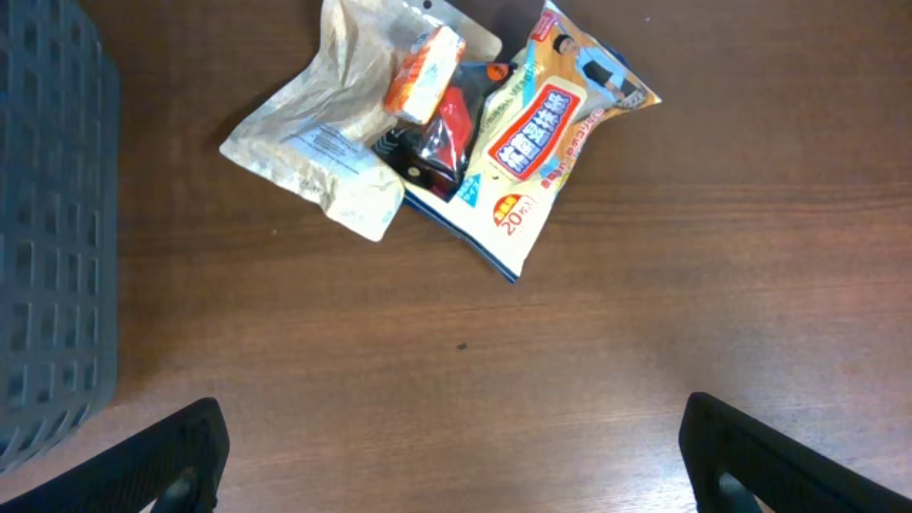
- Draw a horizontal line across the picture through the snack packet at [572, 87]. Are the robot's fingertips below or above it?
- Below.
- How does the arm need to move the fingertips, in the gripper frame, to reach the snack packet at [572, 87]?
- Right: 9.5cm; up: 3.0cm; forward: 33.7cm.
